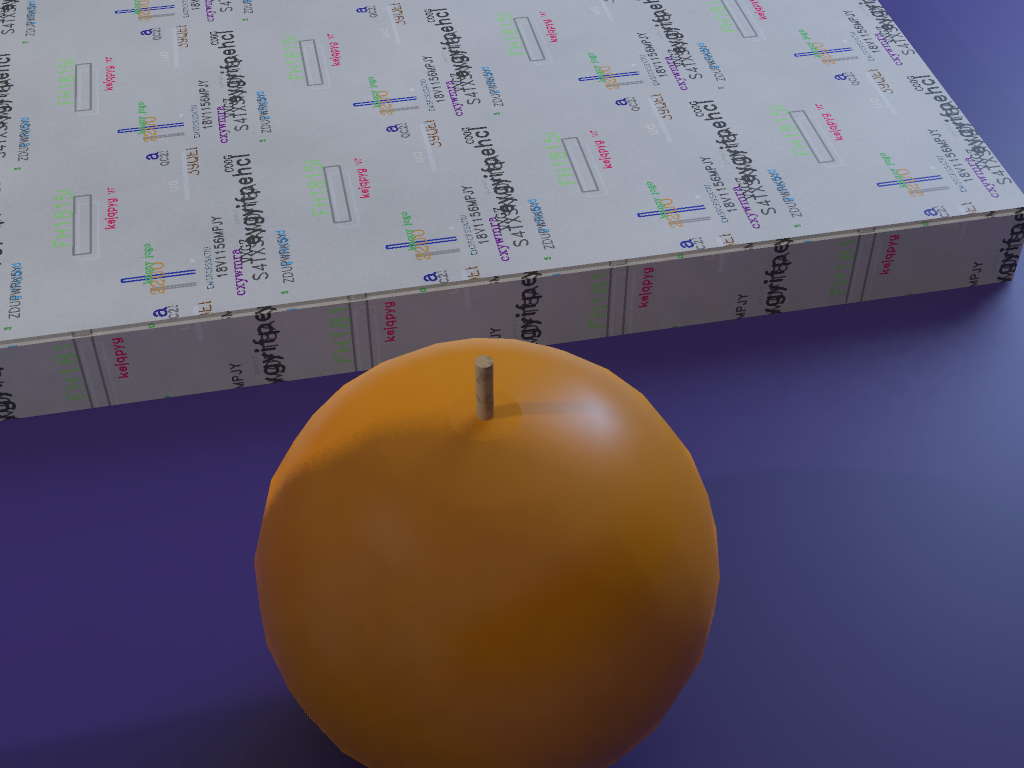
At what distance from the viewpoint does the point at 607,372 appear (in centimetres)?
22.8

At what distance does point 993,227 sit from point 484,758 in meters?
0.18

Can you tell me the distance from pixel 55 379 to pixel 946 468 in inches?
6.95

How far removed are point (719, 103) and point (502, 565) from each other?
18.1 cm

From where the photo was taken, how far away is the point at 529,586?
0.20 metres

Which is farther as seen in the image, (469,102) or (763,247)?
(469,102)

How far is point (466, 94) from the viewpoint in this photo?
1.142 ft

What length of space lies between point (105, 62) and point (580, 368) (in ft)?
0.62

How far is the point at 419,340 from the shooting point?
0.31m

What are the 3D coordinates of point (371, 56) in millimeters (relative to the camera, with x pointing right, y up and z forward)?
(-34, 80, 360)

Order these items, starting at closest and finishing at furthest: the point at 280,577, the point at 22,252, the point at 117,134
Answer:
the point at 280,577
the point at 22,252
the point at 117,134

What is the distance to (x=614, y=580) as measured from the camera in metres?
0.20

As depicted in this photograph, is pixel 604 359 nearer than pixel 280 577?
No

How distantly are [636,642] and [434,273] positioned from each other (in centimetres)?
11.9

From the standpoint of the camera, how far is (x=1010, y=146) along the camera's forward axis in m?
0.37

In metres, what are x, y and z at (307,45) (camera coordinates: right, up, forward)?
(-0.050, 0.083, 0.364)

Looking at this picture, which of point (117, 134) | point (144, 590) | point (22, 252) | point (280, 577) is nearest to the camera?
point (280, 577)

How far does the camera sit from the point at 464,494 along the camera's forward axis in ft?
0.65

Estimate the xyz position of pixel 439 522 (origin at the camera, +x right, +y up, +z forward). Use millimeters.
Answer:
(-10, -19, 198)

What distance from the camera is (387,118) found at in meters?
0.34

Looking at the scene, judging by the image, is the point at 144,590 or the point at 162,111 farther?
the point at 162,111

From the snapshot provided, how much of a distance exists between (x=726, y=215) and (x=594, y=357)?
41 mm

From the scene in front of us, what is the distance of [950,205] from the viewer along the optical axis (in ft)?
1.04
